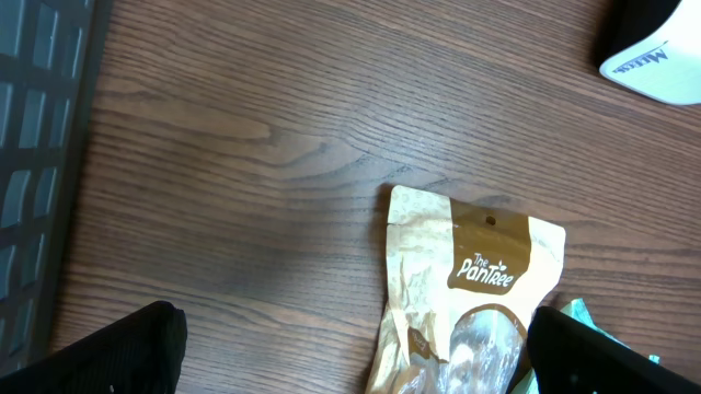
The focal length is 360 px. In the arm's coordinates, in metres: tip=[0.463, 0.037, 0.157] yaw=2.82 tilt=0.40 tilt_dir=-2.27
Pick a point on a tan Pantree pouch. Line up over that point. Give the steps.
Tan Pantree pouch: pixel (475, 256)
Where the gripper would land: (315, 225)
Error right in the picture ≈ 0.103 m
Error up in the picture ≈ -0.016 m
Picture right, in the arm's axes = (cos(yaw), sin(yaw)) = (cos(2.82), sin(2.82)) = (-0.949, 0.316)
Picture up, in the arm's axes = (-sin(yaw), cos(yaw)) = (-0.316, -0.949)
Move = error right × picture right + error up × picture up = 0.103 × (-0.949, 0.316) + (-0.016) × (-0.316, -0.949) = (-0.093, 0.048) m
Goal = tip + move = (0.463, 0.037) + (-0.093, 0.048) = (0.370, 0.085) m
Length of the move = √((-0.093)² + 0.048²) = 0.105 m
Lined up already (within 0.02 m)? 0.105 ≥ 0.02, so no
